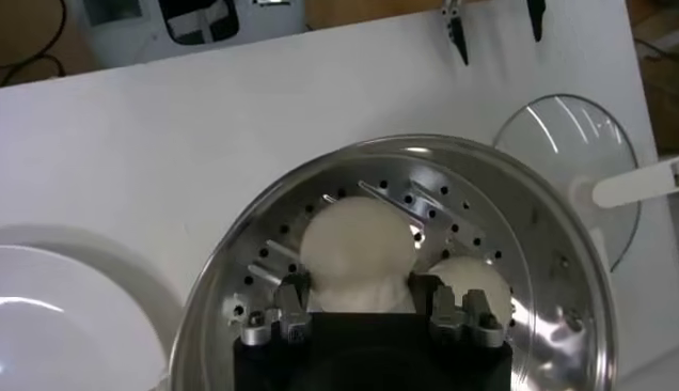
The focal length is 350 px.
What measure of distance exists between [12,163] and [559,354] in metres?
0.541

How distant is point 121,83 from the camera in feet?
1.244

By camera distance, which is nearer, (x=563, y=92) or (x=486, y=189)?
(x=486, y=189)

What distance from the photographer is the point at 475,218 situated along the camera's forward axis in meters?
0.301

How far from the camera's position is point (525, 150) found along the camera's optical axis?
49.9cm

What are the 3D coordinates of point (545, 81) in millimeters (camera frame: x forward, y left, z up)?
(510, -304, 168)

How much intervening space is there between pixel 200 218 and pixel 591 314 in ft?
1.242

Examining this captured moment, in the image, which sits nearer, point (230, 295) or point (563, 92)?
point (230, 295)

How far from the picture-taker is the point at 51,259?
0.340m

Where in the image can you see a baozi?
(356, 252)

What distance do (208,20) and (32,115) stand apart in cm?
60.6

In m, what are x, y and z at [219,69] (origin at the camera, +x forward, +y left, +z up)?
(0.405, 0.139, 0.145)

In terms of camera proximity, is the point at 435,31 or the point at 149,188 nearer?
the point at 149,188

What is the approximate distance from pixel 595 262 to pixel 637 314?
1.479 feet

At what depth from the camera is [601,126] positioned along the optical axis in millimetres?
536

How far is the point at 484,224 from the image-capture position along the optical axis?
302 millimetres

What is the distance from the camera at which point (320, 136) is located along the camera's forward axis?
430 millimetres

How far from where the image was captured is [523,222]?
285mm
